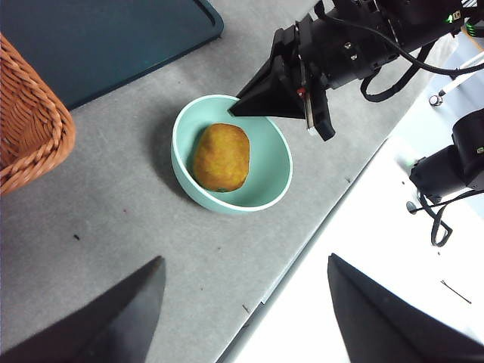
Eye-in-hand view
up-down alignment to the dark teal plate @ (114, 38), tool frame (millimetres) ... up: 85
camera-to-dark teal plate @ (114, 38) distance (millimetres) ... 364
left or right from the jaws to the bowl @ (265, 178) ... right
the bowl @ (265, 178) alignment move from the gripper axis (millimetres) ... right: 16; down: 47
